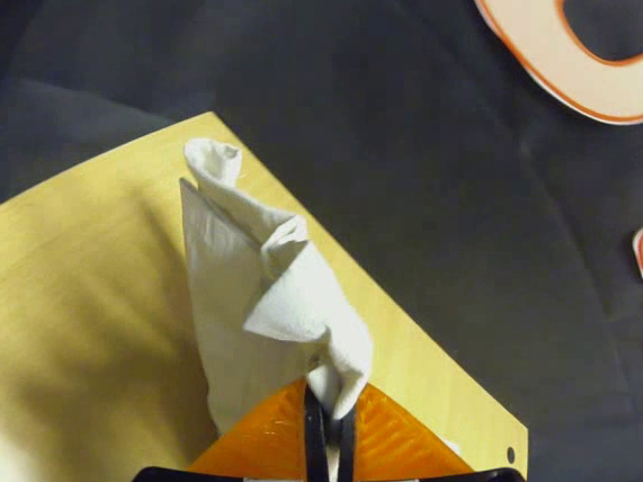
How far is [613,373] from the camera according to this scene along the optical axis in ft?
1.62

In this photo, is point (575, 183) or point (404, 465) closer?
point (404, 465)

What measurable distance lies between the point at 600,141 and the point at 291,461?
1.485ft

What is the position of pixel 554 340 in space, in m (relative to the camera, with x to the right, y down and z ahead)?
(0.402, 0.200, 0.509)

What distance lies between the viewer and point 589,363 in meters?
0.51

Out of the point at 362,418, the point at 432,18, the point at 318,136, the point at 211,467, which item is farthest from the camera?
the point at 318,136

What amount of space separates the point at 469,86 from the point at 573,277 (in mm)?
338

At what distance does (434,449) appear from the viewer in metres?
0.09

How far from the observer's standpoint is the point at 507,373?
23.30 inches

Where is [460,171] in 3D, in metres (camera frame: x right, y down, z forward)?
(0.170, -0.096, 0.412)

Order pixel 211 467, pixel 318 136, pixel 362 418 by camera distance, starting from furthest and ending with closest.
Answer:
pixel 318 136, pixel 362 418, pixel 211 467

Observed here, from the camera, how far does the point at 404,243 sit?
507 mm

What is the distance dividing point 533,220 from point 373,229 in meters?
0.22

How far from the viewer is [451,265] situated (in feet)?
1.64

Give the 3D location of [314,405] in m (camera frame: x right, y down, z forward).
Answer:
(-0.003, 0.067, 0.116)

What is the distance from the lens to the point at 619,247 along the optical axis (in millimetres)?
370

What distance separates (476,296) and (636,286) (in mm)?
270

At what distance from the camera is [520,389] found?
609mm

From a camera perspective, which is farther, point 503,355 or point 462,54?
point 503,355

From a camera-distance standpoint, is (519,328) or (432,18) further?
(519,328)

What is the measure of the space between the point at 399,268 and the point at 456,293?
103mm

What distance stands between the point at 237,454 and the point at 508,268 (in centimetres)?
48.0

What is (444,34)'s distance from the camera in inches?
12.63
